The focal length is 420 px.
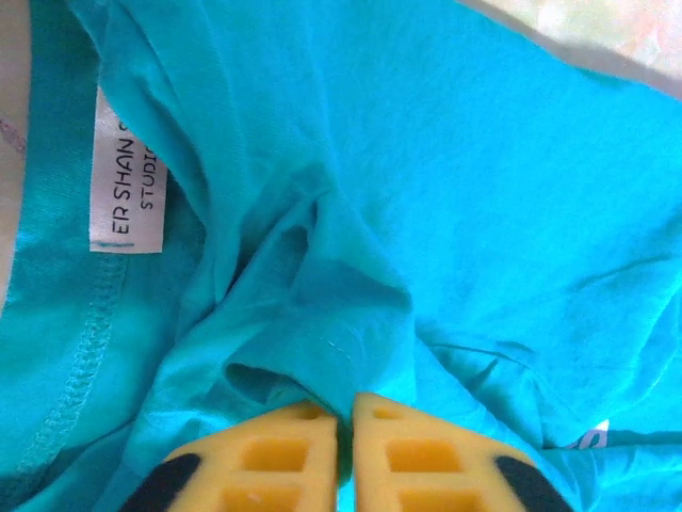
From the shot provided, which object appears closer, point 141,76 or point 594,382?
point 141,76

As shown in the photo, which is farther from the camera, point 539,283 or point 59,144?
point 539,283

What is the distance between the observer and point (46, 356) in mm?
101

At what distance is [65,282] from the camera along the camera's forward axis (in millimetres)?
99

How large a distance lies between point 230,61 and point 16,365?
88mm

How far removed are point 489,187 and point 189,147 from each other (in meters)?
0.09

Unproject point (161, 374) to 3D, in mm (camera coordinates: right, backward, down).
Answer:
(-45, -103, 30)

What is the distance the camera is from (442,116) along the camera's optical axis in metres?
0.12

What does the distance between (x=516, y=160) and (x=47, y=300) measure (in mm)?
140

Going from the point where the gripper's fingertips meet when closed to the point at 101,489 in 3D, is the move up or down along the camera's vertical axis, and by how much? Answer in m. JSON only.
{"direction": "down", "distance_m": 0.031}

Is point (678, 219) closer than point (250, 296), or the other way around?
point (250, 296)

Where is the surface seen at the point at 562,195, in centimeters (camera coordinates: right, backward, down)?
(7.9, -14.8, -2.1)

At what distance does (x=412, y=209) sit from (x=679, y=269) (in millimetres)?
117

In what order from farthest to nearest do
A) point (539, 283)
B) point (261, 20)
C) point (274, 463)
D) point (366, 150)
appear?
point (539, 283)
point (366, 150)
point (261, 20)
point (274, 463)

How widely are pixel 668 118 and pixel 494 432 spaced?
0.419ft

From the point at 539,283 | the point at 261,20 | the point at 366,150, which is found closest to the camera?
the point at 261,20

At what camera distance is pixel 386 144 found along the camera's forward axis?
0.12 m

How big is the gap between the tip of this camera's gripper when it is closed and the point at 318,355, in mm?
14

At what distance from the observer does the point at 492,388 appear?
156mm

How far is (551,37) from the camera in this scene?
0.14 meters

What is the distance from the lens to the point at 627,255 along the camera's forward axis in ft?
0.54

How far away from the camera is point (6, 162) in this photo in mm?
90

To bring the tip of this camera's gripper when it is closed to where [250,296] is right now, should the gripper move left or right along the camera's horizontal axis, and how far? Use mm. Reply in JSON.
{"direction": "left", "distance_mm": 24}

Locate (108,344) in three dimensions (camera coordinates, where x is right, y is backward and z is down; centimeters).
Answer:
(-5.9, -10.6, 2.2)

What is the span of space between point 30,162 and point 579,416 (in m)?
0.20

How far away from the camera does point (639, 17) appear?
0.15m

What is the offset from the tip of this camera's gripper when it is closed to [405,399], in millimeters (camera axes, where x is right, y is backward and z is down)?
(17, -19, 9)
